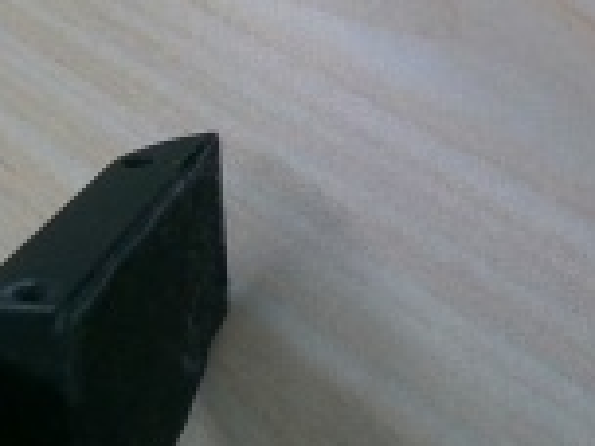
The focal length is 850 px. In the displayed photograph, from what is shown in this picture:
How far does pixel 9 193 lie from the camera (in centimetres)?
12.1

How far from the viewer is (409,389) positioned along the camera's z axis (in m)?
0.102

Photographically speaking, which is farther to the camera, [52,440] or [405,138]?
[405,138]

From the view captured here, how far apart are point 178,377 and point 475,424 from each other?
36 millimetres

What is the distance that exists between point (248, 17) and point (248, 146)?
0.022 metres

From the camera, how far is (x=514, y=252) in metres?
0.107

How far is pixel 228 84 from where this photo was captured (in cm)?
12.3

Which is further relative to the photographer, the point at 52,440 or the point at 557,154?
the point at 557,154

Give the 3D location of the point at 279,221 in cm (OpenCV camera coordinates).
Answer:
(-0.2, 0.0, 11.3)

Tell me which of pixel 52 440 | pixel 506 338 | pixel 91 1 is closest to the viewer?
pixel 52 440

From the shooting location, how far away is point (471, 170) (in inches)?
4.40

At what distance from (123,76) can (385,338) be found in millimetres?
54

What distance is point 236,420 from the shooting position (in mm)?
105

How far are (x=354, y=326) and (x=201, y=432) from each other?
0.021m

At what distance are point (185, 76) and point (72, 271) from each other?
61 millimetres

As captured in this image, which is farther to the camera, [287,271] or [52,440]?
[287,271]

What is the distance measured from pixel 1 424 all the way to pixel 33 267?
1.1 cm

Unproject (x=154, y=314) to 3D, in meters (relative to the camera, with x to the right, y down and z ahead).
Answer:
(-0.012, 0.008, 0.077)

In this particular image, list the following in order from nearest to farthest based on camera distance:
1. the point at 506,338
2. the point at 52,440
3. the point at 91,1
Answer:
the point at 52,440, the point at 506,338, the point at 91,1

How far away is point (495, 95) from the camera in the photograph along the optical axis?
0.115 m

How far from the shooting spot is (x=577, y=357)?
0.100m

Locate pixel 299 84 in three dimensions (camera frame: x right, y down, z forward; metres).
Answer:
(0.001, -0.020, 0.121)

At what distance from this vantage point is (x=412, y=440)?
100 millimetres
